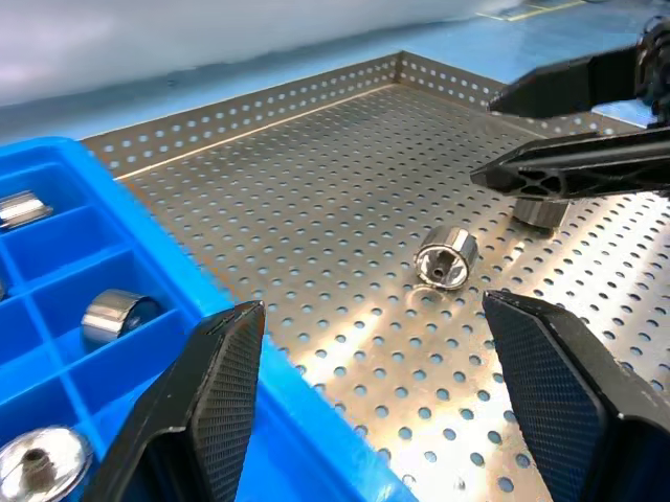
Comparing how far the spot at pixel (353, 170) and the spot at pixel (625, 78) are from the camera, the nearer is the spot at pixel (625, 78).
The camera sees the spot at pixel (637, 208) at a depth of 37.1 centimeters.
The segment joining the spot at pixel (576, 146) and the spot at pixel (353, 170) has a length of 26.4 centimeters.
